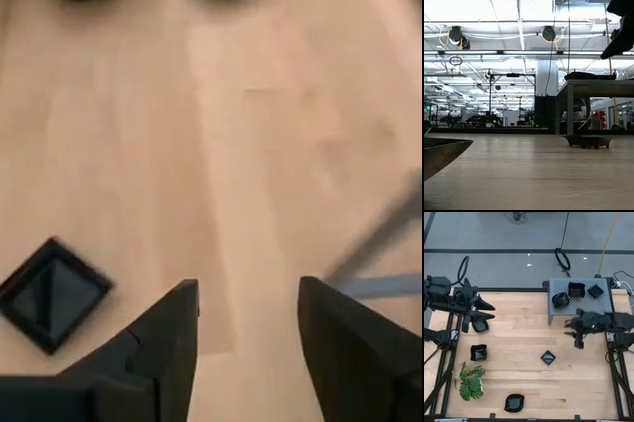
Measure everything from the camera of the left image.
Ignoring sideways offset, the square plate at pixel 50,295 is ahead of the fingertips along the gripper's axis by 6 inches.
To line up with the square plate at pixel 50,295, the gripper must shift left.
